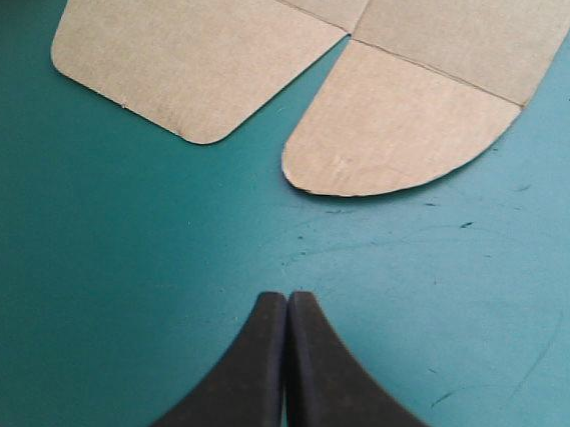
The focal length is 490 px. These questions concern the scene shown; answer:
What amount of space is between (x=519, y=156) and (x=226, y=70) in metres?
0.156

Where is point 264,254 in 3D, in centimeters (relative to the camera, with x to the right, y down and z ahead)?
(-1.0, 2.1, 24.9)

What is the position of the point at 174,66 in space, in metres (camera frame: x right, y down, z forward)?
(-0.061, -0.081, 0.270)

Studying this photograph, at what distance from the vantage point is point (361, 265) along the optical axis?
0.794ft

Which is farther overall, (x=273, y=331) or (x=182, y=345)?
(x=182, y=345)

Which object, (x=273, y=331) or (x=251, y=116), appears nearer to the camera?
(x=273, y=331)

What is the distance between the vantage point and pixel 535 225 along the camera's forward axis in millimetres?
236

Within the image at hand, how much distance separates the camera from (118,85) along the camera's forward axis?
0.892ft

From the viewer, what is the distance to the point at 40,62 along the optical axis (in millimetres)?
295

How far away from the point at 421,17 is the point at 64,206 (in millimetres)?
219

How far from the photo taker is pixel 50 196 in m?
0.273

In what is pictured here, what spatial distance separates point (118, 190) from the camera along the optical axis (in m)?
0.269

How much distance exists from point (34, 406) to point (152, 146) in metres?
0.143

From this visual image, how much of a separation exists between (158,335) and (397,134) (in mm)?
155

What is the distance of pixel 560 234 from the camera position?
0.766 ft

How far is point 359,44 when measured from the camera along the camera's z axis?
0.266m

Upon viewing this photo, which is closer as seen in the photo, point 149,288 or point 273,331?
point 273,331

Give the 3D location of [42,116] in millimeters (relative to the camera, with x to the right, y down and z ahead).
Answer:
(-140, -56, 286)

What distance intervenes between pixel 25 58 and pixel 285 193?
182 millimetres

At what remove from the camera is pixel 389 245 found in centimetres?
24.3

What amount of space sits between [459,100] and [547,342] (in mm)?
121
